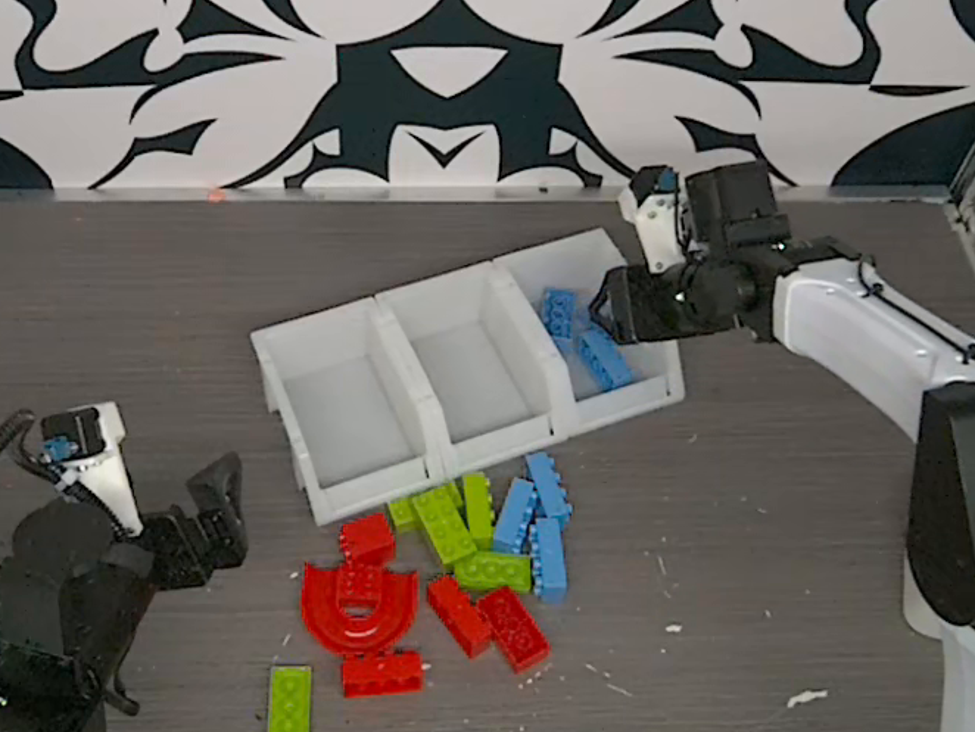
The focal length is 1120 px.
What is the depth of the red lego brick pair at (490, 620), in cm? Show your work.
True span ~ 10.8 cm
Edges: (442, 572), (538, 667)
Apparent span = sqrt((538 - 442)**2 + (667 - 572)**2) = 135 px
Depth = focal length * true span / apparent span = 1120 * 10.8 / 135 = 89.6 cm
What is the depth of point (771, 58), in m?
1.168
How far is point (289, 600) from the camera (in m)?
0.941
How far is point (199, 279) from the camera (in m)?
1.215
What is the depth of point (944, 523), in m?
0.585
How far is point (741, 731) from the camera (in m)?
0.872
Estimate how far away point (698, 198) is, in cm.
86.2
